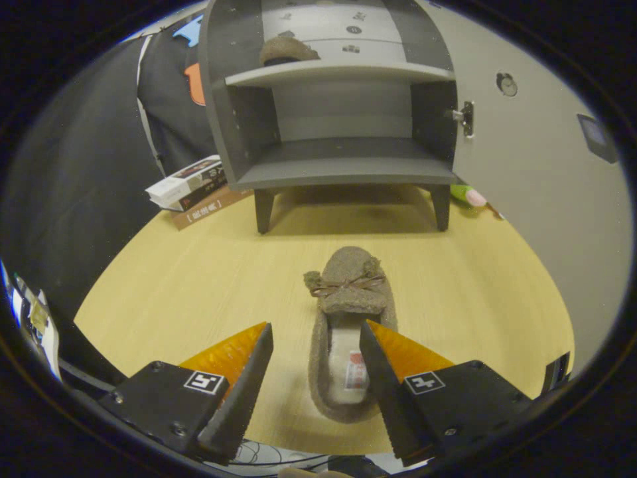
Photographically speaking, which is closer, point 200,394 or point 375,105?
point 200,394

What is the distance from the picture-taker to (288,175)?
0.913ft

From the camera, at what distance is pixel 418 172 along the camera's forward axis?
26.0 centimetres

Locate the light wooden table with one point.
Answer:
[182,285]

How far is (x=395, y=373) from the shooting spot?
0.257ft

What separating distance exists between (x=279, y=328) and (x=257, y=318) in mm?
29

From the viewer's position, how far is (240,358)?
0.09 metres

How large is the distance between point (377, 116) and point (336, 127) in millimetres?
104

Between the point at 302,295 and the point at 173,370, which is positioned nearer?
the point at 173,370

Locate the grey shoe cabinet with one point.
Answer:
(341, 169)

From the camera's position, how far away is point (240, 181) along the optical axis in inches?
11.15

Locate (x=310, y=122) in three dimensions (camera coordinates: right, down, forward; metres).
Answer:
(-0.016, -0.309, 0.436)

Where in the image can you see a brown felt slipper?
(347, 292)

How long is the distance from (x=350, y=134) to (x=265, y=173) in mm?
275

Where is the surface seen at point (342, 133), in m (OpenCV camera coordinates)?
(0.057, -0.281, 0.450)

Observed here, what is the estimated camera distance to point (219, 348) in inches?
3.90

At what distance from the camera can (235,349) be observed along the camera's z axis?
101mm

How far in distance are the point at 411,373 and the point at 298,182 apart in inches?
10.36

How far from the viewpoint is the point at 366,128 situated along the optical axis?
1.425 feet
